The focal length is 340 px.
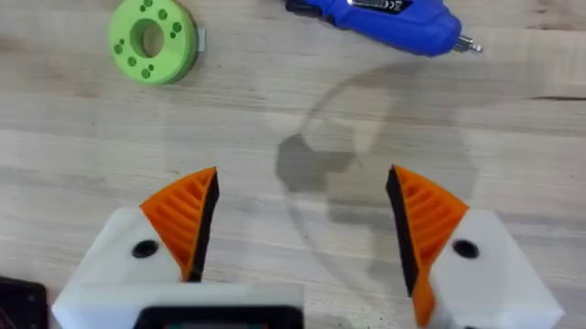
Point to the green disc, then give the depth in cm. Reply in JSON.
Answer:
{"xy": [151, 41], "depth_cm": 35.3}

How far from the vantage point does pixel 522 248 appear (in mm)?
330

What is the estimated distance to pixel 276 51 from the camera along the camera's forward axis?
0.34 metres

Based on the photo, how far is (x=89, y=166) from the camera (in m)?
0.39

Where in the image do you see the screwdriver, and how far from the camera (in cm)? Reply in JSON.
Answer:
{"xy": [374, 18], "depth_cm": 28.1}

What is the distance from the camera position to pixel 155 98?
1.199 ft

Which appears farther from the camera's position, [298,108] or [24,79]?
[24,79]

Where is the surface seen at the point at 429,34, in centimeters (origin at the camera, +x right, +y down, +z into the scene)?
(10.9, -10.4, 27.6)

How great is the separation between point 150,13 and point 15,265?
1.232ft

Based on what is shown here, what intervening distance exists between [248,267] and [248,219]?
0.188ft

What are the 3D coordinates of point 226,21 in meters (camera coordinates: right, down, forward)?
(-0.072, -0.140, 0.340)

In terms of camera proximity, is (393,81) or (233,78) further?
(233,78)

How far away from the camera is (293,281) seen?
37.7 centimetres

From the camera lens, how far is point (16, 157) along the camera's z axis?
0.41 m

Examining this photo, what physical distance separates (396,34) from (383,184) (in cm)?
14.4

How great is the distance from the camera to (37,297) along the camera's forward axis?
1.400ft

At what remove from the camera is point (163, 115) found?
36.7 cm

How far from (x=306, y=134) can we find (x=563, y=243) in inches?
10.66
